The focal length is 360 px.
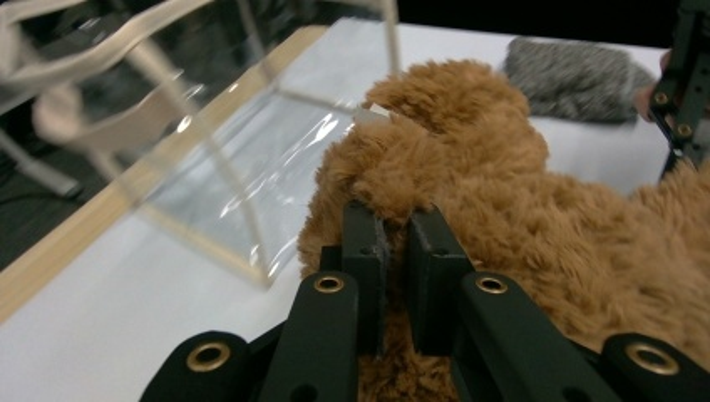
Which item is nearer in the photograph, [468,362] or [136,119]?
[468,362]

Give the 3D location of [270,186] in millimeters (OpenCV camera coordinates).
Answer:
(-90, -15, 395)

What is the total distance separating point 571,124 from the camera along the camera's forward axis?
1.302 ft

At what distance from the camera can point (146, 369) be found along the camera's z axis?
28.4cm

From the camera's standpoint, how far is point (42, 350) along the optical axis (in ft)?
1.006

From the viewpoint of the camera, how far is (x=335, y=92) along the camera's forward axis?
1.607ft

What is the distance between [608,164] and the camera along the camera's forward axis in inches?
13.92

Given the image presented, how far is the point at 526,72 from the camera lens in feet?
1.358

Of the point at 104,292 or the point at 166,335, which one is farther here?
the point at 104,292

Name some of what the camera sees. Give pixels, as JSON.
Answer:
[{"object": "teddy bear", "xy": [521, 208]}, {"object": "clear bag", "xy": [226, 159]}]

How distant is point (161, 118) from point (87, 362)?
0.216m

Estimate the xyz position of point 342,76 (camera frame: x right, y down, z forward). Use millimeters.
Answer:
(-16, -177, 518)

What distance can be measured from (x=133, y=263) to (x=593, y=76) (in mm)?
518

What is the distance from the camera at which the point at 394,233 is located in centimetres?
9.9

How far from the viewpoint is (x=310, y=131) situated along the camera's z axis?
0.447 meters

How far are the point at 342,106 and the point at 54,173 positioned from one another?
1816 millimetres

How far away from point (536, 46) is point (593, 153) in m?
0.157

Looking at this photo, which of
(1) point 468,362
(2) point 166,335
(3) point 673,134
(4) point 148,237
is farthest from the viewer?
(4) point 148,237
